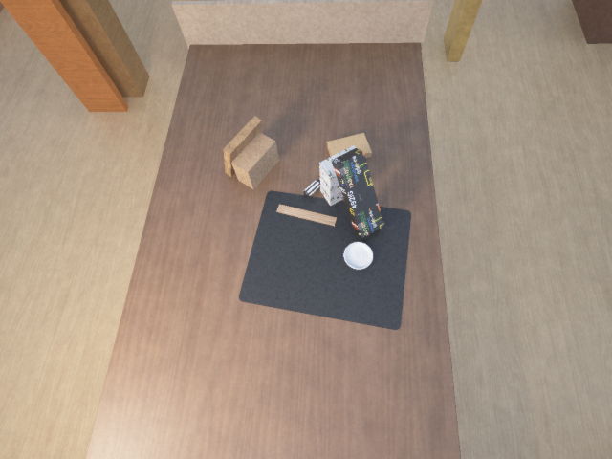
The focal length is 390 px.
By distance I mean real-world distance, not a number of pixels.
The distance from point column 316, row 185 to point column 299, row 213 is 4 in.
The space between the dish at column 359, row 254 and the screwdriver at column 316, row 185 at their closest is 8 in.
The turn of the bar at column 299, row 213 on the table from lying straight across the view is 17°.
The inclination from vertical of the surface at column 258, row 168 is 1°.
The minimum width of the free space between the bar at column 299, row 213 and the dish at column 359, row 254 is 3 in.
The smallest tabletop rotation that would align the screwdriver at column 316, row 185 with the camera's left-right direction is 46°.
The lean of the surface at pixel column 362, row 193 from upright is 36°.
